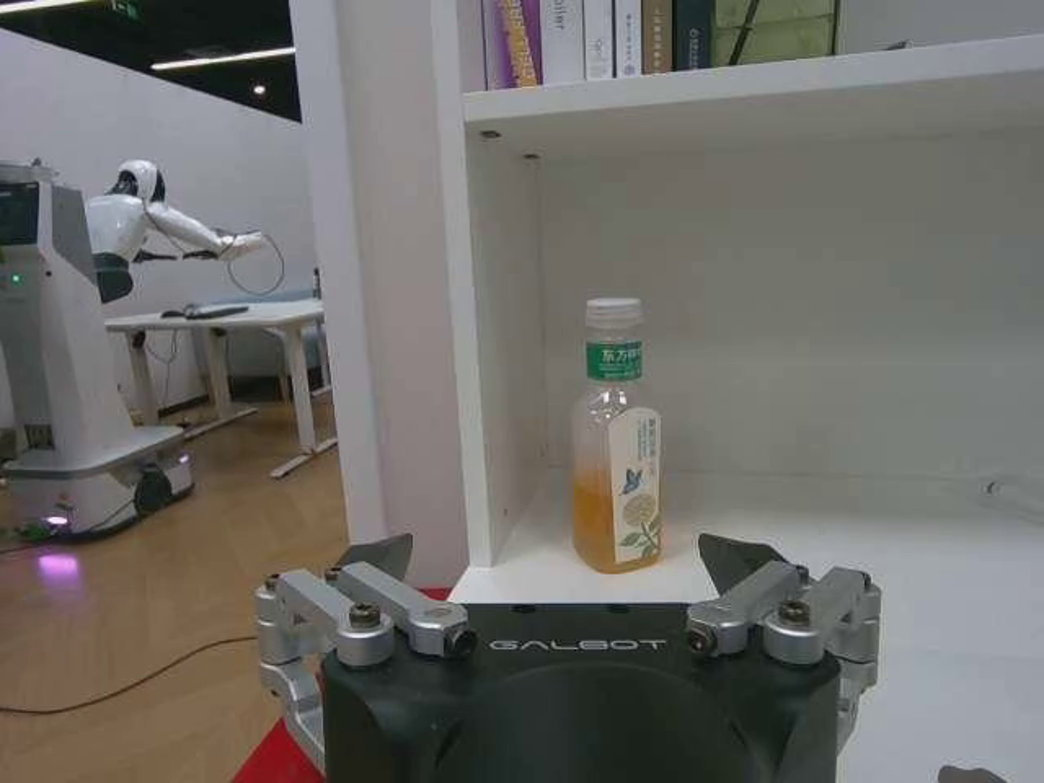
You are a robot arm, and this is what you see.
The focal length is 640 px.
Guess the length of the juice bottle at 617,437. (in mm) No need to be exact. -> 203 millimetres
